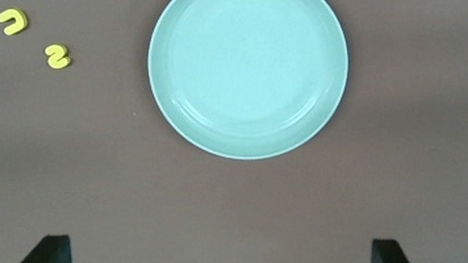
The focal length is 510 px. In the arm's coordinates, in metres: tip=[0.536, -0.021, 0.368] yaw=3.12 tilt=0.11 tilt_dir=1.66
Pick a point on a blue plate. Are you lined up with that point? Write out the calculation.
Blue plate: pixel (249, 62)
Going straight down, the gripper lands at: (240, 43)
Gap right in the picture ≈ 0.007 m
Gap up in the picture ≈ -0.020 m
Picture right, in the arm's axes = (cos(yaw), sin(yaw)) = (cos(3.12), sin(3.12)) = (-1.000, 0.022)
Picture up, in the arm's axes = (-sin(yaw), cos(yaw)) = (-0.022, -1.000)
Move = gap right · picture right + gap up · picture up = 0.007 · (-1.000, 0.022) + (-0.020) · (-0.022, -1.000) = (-0.007, 0.020) m
Goal = tip + move = (0.536, -0.021) + (-0.007, 0.020) = (0.529, -0.001) m
Distance to move = √((-0.007)² + 0.020²) = 0.021 m
Lined up (within 0.02 m)? 0.021 ≥ 0.02, so no
